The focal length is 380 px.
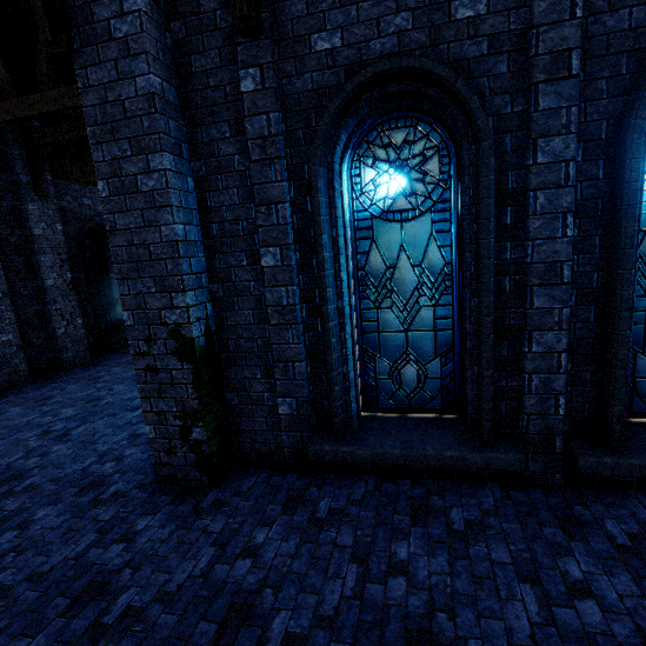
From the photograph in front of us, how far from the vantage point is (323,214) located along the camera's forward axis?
4.19m

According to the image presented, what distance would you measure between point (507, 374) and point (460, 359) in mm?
621

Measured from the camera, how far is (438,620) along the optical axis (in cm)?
292

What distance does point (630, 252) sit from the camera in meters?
3.50

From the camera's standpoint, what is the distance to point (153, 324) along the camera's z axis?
4719mm

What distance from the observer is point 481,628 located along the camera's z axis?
2.82 metres

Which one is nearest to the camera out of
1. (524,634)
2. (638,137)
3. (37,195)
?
(524,634)

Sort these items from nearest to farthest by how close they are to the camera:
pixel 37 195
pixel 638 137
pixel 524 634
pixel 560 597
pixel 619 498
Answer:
1. pixel 524 634
2. pixel 560 597
3. pixel 638 137
4. pixel 619 498
5. pixel 37 195

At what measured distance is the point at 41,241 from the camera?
11.4m

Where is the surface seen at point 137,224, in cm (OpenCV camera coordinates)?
(-217, -115, 450)

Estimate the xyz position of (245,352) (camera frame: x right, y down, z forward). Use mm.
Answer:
(-1027, 397, 5044)

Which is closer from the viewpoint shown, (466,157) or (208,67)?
(466,157)

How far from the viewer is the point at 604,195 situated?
146 inches

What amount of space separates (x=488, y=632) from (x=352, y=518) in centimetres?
167

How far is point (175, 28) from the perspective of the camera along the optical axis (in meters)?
4.44

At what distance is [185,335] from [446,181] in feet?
11.9

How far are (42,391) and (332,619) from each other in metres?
10.2

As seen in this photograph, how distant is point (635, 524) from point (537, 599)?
5.15 ft

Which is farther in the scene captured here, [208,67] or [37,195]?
[37,195]

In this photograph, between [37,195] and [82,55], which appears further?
[37,195]

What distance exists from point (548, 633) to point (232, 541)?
2.94 m

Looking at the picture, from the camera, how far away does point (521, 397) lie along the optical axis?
4.25 metres

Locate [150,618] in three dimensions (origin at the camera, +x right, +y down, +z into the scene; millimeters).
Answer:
(-1475, 2531, 3208)
